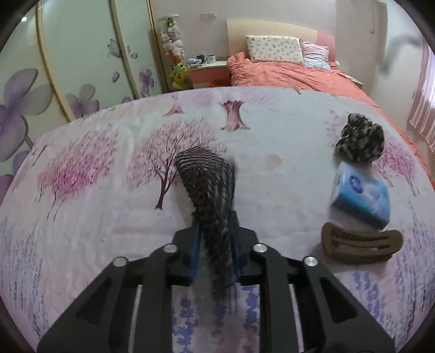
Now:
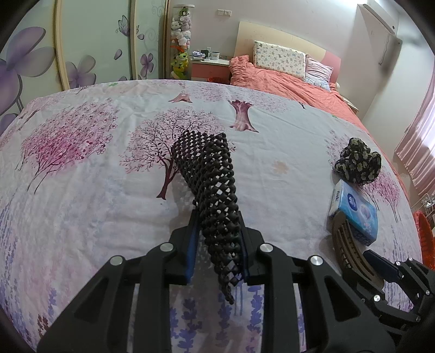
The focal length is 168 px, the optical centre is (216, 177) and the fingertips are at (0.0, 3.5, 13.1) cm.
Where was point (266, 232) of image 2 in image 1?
[261, 229]
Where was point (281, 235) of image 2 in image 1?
[277, 230]
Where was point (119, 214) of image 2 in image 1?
[124, 227]
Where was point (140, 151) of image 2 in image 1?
[139, 169]
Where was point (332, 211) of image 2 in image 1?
[334, 198]
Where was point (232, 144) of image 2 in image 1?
[223, 146]
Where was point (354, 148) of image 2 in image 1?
[354, 124]
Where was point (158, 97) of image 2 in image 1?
[153, 113]
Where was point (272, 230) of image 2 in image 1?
[266, 226]
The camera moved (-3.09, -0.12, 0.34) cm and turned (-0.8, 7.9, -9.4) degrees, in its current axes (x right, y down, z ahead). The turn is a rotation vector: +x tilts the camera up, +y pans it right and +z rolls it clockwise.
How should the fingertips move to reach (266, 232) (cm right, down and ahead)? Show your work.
Same point in image 1: (261, 229)
Lens distortion: small
Corrected for the turn = (261, 229) rotated by (0.8, -7.9, 9.4) degrees = (228, 230)
Parallax in x = 228 - 266 = -38 px
Pixels from centre = 228 - 216 = 12 px
Depth = (focal length * move right - pixels from centre * move ahead) / parallax = (168 * (-3.09) - 12 * 0.34) / (-38) = (-519.12 - 4.08) / (-38) = -523.2 / (-38) = 13.8 cm
Right of the camera ≈ 4.4 cm
Down from the camera ≈ 4.9 cm
From the fingertips = (right, down, depth) - fingertips = (4.4, 4.9, 13.8) - (0.0, 3.5, 13.1) = (4.4, 1.4, 0.7) cm
Between the fingers? maybe
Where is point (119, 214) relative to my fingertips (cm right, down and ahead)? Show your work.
Same point in image 1: (124, 227)
Lens distortion: too large to triangulate
Depth by eye ≈ 12.0 cm
Right of the camera ≈ -8.1 cm
Down from the camera ≈ 3.0 cm
From the fingertips = (right, down, depth) - fingertips = (-8.1, 3.0, 12.0) - (0.0, 3.5, 13.1) = (-8.1, -0.5, -1.1) cm
Between the fingers? no
